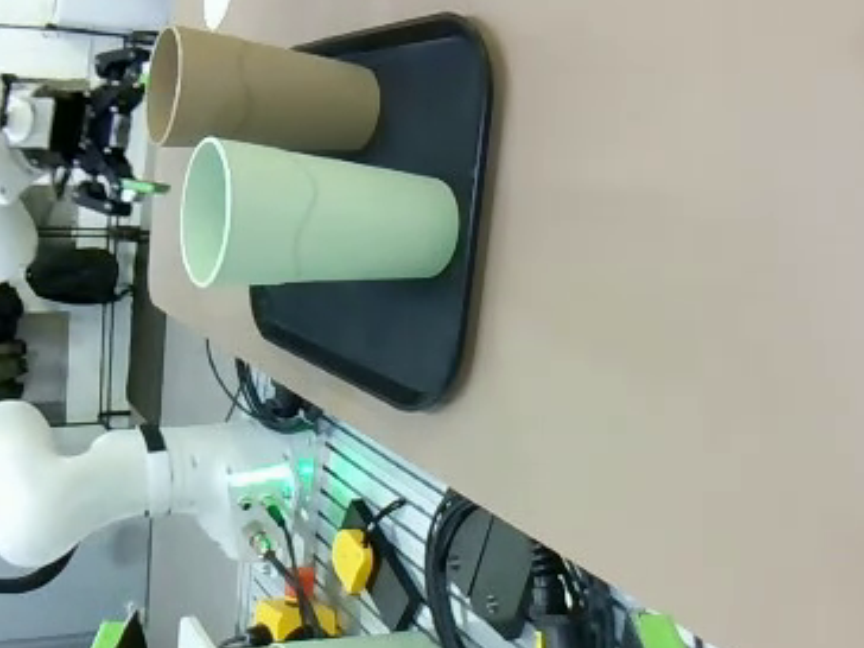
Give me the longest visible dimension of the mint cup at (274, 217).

0.173 metres

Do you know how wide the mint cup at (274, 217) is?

0.073 metres

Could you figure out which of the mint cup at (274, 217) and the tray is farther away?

the tray

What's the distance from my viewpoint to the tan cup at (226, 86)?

0.545 metres

